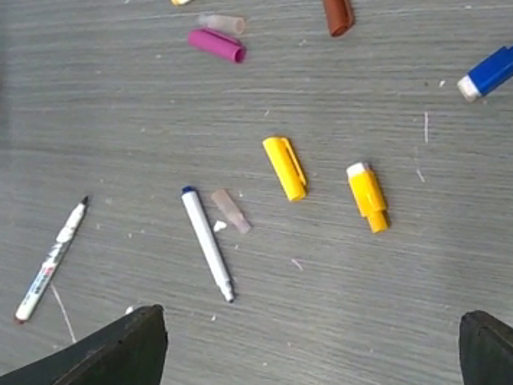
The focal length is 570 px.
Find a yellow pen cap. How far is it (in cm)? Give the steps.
Position in the image: (279, 149)
Endpoints: (273, 137), (301, 197)
Span in the image = √((301 − 273)² + (197 − 137)²) = 66 px
True span ≈ 4.1 cm
Distance from the camera = focal length × true span / span in the image = 570 × 4.1 / 66 = 35.4 cm
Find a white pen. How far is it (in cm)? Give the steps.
Position in the image: (190, 199)
Endpoints: (185, 187), (231, 301)
Span in the image = √((231 − 185)² + (301 − 187)²) = 123 px
True span ≈ 8.4 cm
Distance from the camera = focal length × true span / span in the image = 570 × 8.4 / 123 = 38.9 cm
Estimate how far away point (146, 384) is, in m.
0.13
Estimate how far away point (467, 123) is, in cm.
30.5
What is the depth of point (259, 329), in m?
0.37
